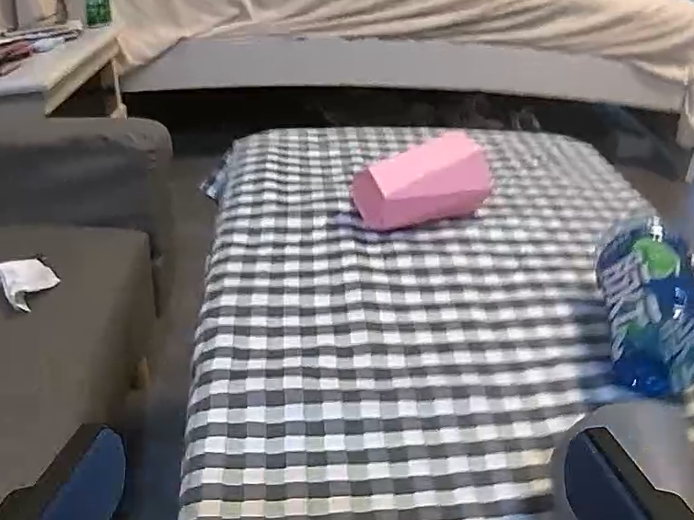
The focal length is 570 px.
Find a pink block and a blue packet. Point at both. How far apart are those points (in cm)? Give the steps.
Pink block: pixel (437, 180), depth ~ 41.6 cm
Blue packet: pixel (663, 330), depth ~ 27.1 cm
Difference in the image plane ~ 14.3 cm
Depth difference = 41.6 - 27.1 = 14.5 cm
Straight-line distance = sqrt(difference in the image plane**2 + depth difference**2) = sqrt(14.3**2 + 14.5**2) = 20.4 cm
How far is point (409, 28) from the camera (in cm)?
139.3
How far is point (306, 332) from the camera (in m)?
0.342
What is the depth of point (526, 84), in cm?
147.8
